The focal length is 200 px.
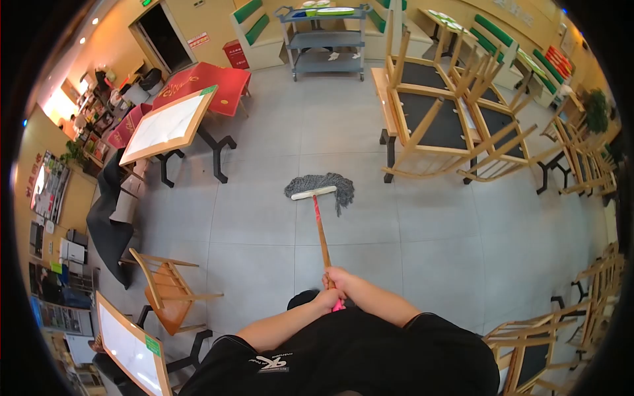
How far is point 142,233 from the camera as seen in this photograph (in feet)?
4.967

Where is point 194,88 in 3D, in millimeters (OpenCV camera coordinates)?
(-1217, -1106, 1349)

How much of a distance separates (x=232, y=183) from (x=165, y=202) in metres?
0.895

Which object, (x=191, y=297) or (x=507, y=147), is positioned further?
(x=191, y=297)

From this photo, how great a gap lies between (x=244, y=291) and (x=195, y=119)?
124.1 cm

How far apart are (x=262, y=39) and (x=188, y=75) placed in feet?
3.306

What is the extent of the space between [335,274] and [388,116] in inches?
30.24

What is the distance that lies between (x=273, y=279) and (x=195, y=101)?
4.710 feet

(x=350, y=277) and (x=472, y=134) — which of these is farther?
(x=472, y=134)

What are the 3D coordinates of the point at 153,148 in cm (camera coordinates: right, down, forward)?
(-120.8, -41.5, 99.9)

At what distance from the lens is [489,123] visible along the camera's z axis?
733 mm

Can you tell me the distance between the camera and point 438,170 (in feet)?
3.328

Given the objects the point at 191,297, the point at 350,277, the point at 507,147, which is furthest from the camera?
the point at 191,297

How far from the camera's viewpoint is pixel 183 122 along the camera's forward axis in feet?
3.397

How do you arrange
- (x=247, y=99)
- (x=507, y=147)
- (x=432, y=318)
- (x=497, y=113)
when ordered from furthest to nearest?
(x=247, y=99)
(x=432, y=318)
(x=497, y=113)
(x=507, y=147)

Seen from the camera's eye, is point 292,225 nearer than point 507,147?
No

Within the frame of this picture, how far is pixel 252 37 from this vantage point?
166.4 centimetres

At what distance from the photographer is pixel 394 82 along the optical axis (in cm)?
81.5

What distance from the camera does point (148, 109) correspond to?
1367 mm

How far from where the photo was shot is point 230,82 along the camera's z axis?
145.5 cm

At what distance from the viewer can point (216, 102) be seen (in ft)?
4.660

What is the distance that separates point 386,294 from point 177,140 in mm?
1393

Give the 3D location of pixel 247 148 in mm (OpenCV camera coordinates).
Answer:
(-714, -541, 1735)
